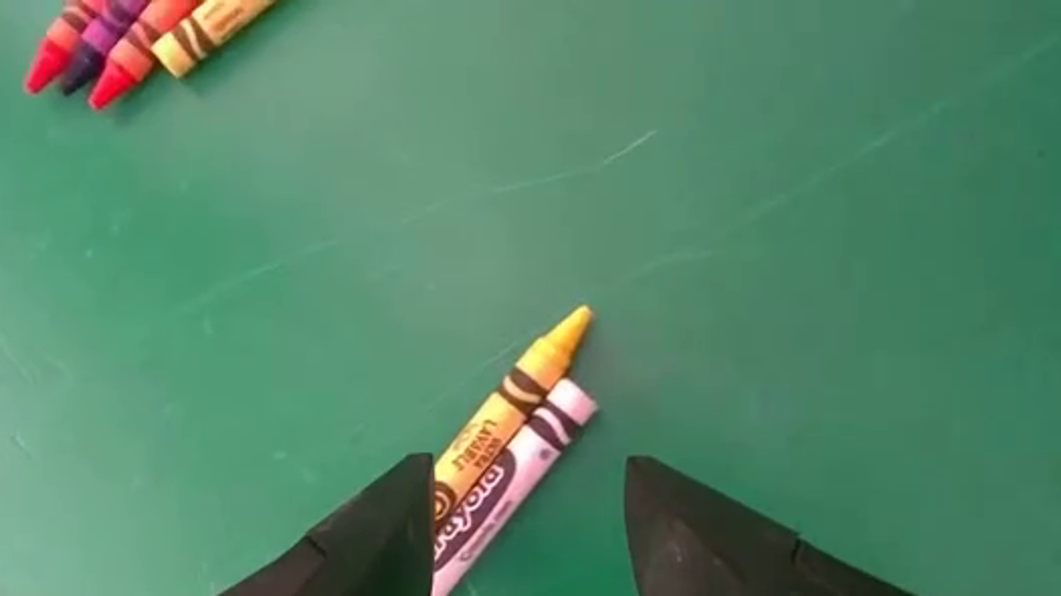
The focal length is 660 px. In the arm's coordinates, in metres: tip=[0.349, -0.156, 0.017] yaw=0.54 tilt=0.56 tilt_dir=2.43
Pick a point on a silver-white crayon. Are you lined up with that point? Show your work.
Silver-white crayon: at (504, 502)
Where the gripper would land: (540, 484)
Error right in the picture ≈ -0.007 m
Error up in the picture ≈ -0.003 m
Picture right, in the arm's axes = (cos(yaw), sin(yaw)) = (cos(0.54), sin(0.54)) = (0.858, 0.514)
Picture up, in the arm's axes = (-sin(yaw), cos(yaw)) = (-0.514, 0.858)
Move = error right × picture right + error up × picture up = -0.007 × (0.858, 0.514) + (-0.003) × (-0.514, 0.858) = (-0.004, -0.006) m
New position = tip + move = (0.349, -0.156) + (-0.004, -0.006) = (0.345, -0.162) m
Length of the move = √((-0.004)² + (-0.006)²) = 0.007 m
Lined up (within 0.02 m)? 0.007 < 0.02, so yes
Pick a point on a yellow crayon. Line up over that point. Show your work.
Yellow crayon: at (514, 394)
Where the gripper would land: (540, 484)
Error right in the picture ≈ -0.004 m
Error up in the picture ≈ 0.016 m
Picture right, in the arm's axes = (cos(yaw), sin(yaw)) = (cos(0.54), sin(0.54)) = (0.858, 0.514)
Picture up, in the arm's axes = (-sin(yaw), cos(yaw)) = (-0.514, 0.858)
Move = error right × picture right + error up × picture up = -0.004 × (0.858, 0.514) + 0.016 × (-0.514, 0.858) = (-0.012, 0.012) m
New position = tip + move = (0.349, -0.156) + (-0.012, 0.012) = (0.337, -0.144) m
Length of the move = √((-0.012)² + 0.012²) = 0.017 m
Lined up before moving (within 0.02 m)? 0.017 < 0.02, so yes
